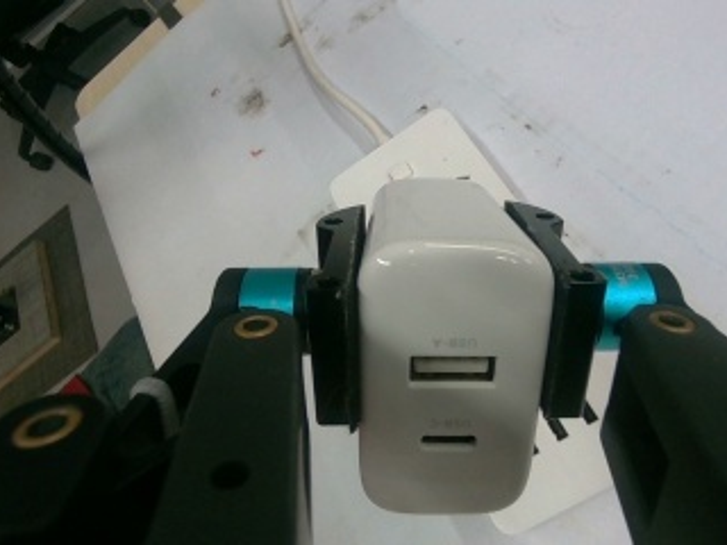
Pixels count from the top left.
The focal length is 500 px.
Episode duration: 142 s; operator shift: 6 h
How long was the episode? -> The episode lasted 142 s.
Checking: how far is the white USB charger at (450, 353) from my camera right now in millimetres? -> 83
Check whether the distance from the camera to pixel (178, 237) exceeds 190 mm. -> yep
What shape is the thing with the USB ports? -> A rounded rectangular block
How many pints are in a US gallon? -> There are 8 pints in a US gallon.
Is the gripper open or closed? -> Closed around an object
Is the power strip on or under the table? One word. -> On
